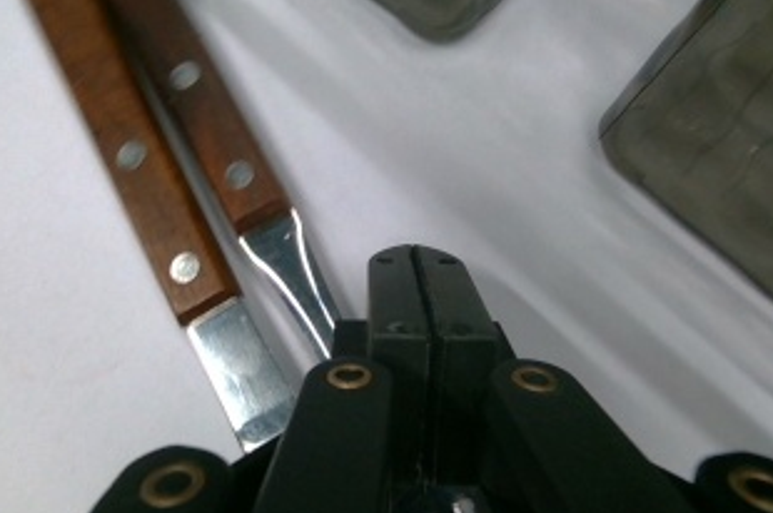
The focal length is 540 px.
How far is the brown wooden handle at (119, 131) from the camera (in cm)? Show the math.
Real span ~ 1.2 cm
Opposite edges: (96, 143), (150, 118)
Apparent span = sqrt((150 - 96)**2 + (143 - 118)**2) = 60 px
Depth = focal length * real span / apparent span = 540 * 1.2 / 60 = 10.8 cm
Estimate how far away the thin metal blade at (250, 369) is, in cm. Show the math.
Real span ~ 1.3 cm
Opposite edges: (216, 387), (274, 358)
Apparent span = sqrt((274 - 216)**2 + (387 - 358)**2) = 65 px
Depth = focal length * real span / apparent span = 540 * 1.3 / 65 = 10.8 cm
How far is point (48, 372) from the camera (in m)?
0.111
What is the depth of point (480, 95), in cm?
12.3
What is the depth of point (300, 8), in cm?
13.1
